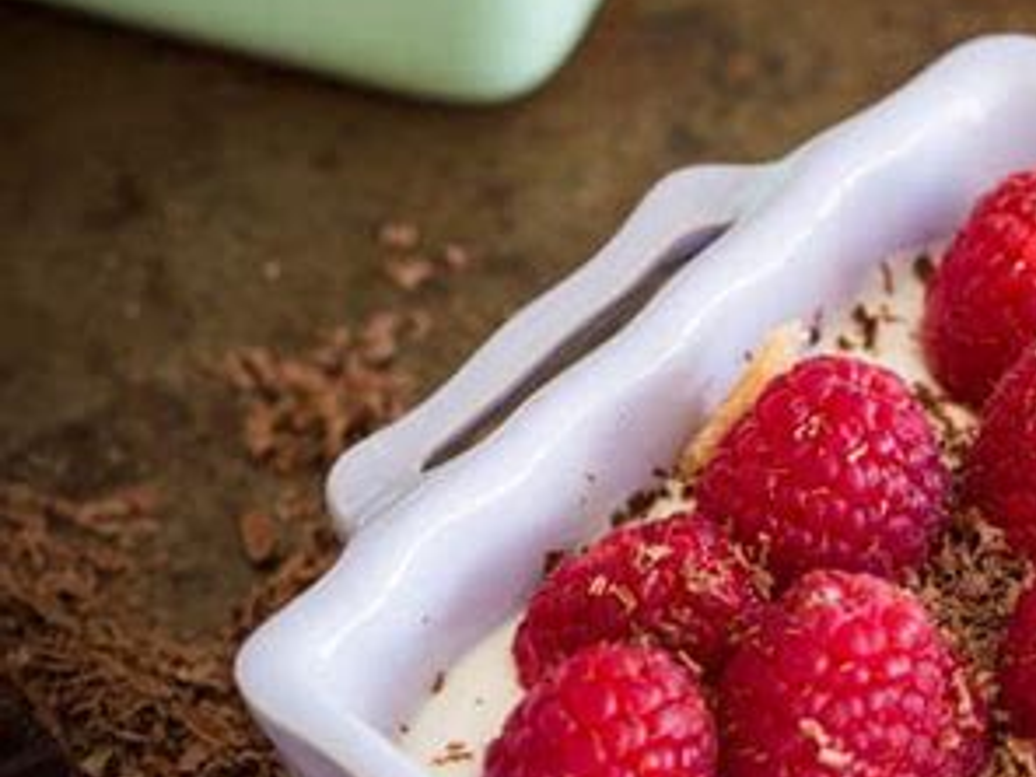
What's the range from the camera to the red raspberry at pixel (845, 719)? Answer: It's about 39.8 centimeters away.
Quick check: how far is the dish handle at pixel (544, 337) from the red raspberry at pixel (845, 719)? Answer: Around 5.3 centimeters, point to point.
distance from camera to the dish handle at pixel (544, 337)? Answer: The depth is 43.5 centimeters.
